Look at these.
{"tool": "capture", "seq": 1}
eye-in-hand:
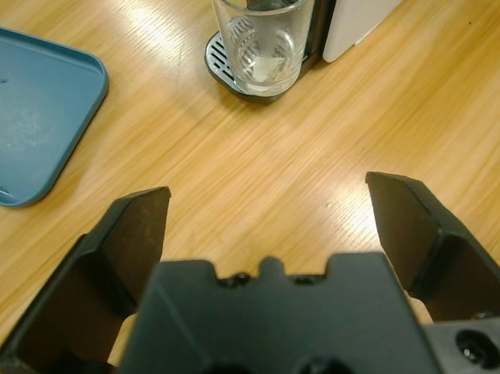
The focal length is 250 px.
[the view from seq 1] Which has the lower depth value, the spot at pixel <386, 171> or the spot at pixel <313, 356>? Looks like the spot at pixel <313, 356>.
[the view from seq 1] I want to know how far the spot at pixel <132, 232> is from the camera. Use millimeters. It's about 90 mm away.
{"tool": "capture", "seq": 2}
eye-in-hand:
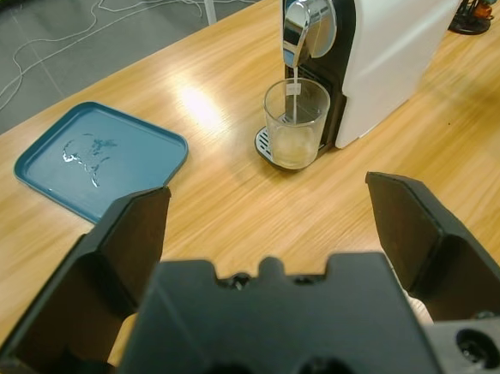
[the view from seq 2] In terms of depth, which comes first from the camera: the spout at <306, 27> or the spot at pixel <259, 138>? The spout at <306, 27> is nearer.
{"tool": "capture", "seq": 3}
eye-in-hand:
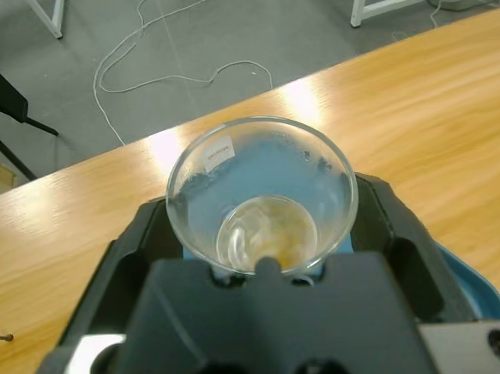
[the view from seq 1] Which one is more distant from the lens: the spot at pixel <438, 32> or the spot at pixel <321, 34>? The spot at pixel <438, 32> is more distant.
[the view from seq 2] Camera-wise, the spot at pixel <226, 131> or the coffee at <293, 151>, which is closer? Looks like the coffee at <293, 151>.
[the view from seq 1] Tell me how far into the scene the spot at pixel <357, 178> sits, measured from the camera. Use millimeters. The spot at pixel <357, 178> sits about 237 mm away.
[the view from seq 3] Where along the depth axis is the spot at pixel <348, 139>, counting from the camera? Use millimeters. Its depth is about 232 mm.
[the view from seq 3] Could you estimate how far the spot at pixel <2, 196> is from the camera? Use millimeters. Maybe 273 mm.
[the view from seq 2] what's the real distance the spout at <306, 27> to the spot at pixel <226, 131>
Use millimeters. 210 mm or so.
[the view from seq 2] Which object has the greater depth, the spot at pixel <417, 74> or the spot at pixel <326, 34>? The spot at pixel <417, 74> is further away.
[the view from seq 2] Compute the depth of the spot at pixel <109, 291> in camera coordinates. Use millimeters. About 79 mm.
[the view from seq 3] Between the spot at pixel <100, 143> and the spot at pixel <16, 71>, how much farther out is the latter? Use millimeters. It's 538 mm deeper.
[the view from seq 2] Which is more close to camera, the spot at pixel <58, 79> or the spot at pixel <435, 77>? The spot at pixel <435, 77> sits closer.
